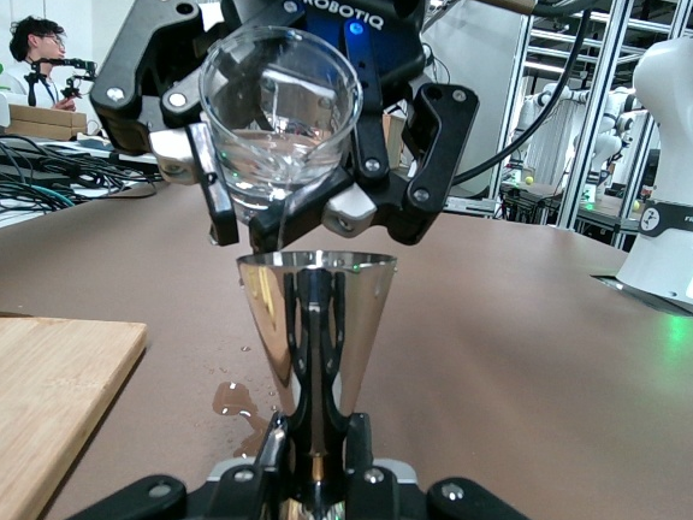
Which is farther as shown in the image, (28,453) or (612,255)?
(612,255)

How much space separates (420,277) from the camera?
0.68m

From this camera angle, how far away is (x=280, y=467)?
133 mm

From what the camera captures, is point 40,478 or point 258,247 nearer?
point 258,247

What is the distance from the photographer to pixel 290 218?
177 millimetres

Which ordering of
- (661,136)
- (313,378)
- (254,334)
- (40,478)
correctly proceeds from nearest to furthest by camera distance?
1. (313,378)
2. (40,478)
3. (254,334)
4. (661,136)

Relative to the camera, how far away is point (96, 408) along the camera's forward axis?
26.3 cm

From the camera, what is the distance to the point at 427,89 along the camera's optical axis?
8.37 inches

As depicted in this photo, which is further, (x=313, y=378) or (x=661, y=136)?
(x=661, y=136)

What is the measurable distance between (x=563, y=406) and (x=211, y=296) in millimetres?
348

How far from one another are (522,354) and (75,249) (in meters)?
0.54

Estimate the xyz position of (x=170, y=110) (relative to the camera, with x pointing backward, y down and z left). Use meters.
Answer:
(-0.182, -0.058, 0.069)

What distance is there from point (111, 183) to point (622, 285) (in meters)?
1.10

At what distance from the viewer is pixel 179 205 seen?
38.52 inches

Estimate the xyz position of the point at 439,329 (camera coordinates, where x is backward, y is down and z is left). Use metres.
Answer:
(-0.491, 0.073, -0.098)

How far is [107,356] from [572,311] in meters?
0.55

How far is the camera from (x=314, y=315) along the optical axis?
0.12m

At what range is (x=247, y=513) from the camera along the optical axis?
10.0 cm

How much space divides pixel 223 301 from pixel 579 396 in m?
0.34

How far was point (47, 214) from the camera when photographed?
0.74 meters

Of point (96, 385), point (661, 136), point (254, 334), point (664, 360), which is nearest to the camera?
point (96, 385)

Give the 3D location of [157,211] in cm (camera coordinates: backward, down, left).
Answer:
(-87.8, -9.2, 35.7)

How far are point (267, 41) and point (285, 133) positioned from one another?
0.115 ft
